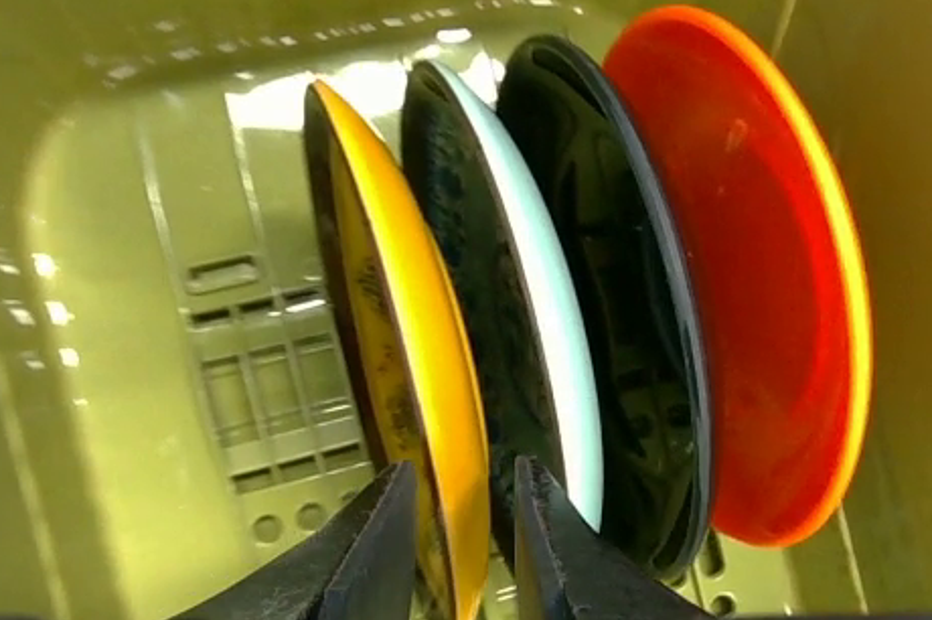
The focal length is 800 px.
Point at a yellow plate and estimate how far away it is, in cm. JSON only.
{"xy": [404, 343], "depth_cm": 14.4}
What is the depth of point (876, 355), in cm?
23.8
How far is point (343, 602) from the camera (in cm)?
8.4
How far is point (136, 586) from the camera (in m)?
0.262
